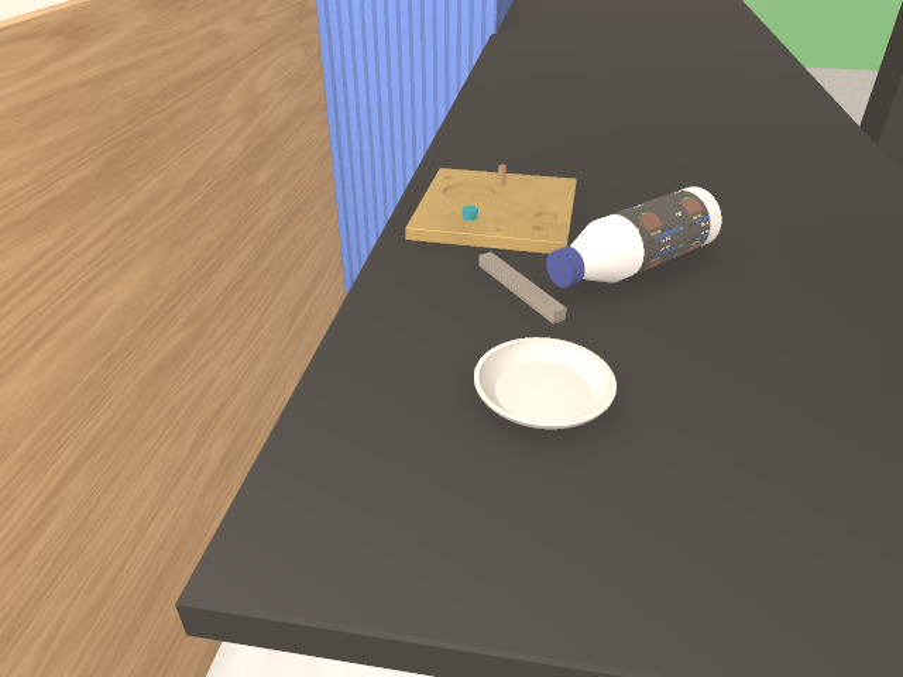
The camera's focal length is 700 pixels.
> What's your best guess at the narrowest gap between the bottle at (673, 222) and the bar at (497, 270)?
1.3 cm.
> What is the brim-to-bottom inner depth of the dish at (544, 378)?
1.1 cm.
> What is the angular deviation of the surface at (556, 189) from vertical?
90 degrees.
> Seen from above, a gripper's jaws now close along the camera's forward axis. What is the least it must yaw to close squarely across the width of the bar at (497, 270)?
59 degrees.
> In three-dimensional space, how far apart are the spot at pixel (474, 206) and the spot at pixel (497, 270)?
10.1 cm.
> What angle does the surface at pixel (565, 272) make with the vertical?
0 degrees.
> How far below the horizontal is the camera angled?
35 degrees.
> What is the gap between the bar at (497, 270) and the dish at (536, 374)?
3.9 cm.
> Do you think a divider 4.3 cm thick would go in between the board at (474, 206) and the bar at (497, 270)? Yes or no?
No.
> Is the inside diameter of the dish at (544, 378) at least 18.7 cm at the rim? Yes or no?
No.
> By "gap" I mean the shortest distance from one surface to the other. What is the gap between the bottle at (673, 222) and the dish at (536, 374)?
6.8 cm.
